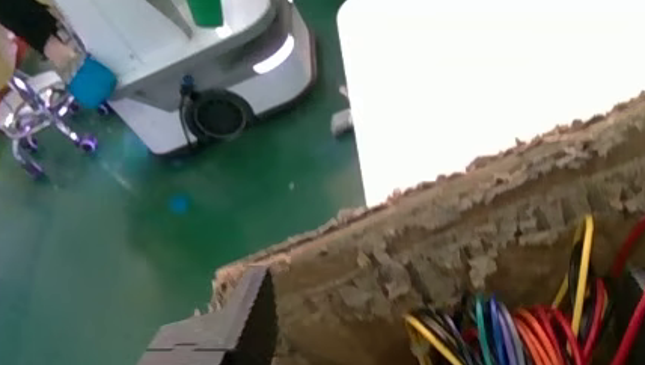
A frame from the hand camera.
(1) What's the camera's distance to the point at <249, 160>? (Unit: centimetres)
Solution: Close to 220.1 cm.
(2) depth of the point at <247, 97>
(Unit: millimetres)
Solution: Close to 2167 mm.
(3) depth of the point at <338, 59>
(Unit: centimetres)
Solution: Estimated at 232.7 cm.
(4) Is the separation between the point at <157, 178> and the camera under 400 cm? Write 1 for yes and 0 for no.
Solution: 1
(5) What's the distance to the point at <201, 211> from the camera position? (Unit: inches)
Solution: 84.9 in, roughly.
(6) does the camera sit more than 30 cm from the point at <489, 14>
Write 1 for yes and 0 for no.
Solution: 1
